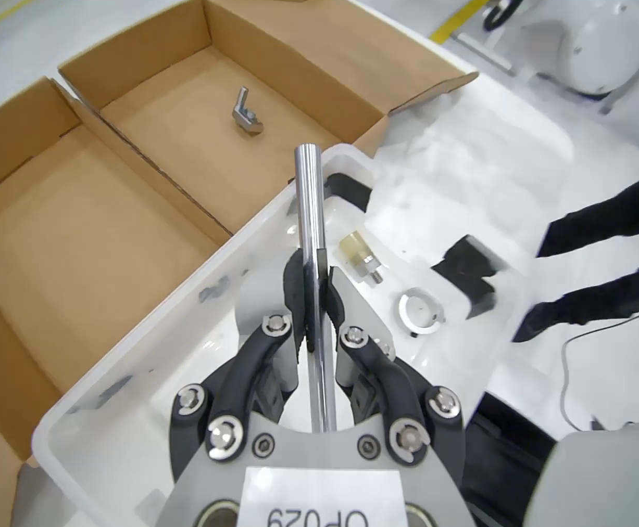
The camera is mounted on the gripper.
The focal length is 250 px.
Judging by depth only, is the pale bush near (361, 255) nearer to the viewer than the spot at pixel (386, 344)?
Nope
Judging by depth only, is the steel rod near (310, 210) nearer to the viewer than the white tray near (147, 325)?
Yep
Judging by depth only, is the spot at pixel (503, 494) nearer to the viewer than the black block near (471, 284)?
Nope
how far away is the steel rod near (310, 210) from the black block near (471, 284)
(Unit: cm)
Approx. 18.0 cm
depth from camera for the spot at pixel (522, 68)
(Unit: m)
Approx. 1.588 m
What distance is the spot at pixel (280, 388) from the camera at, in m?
Approx. 0.090 m
